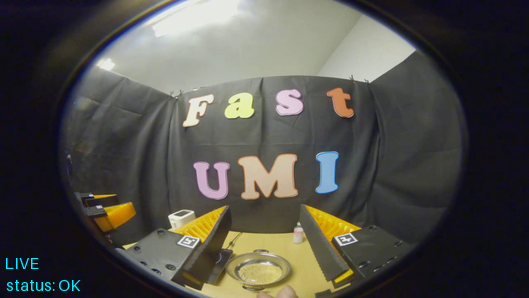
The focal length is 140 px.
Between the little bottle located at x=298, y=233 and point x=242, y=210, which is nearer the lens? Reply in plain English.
Closer: the little bottle located at x=298, y=233

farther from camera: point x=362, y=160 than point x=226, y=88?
no

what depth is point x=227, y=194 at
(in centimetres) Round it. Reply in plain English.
Depth: 82 centimetres.

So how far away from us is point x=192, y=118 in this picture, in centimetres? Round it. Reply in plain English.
About 90 centimetres from the camera.

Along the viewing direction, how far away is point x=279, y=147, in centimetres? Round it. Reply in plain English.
84 centimetres, roughly.

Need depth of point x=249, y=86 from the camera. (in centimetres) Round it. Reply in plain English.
Estimated at 92 centimetres.

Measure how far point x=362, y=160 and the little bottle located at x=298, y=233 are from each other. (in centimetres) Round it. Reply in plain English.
About 70 centimetres.

